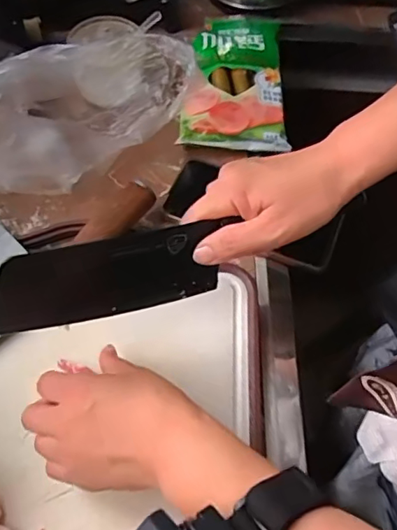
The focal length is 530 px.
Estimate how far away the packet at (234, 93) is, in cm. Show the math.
Edge pixels: (236, 17), (236, 151)
True size: about 14.7 cm
Size in the image = 151 - 17 = 134 px
Depth = focal length * true size / size in the image = 530 * 14.7 / 134 = 58.1 cm
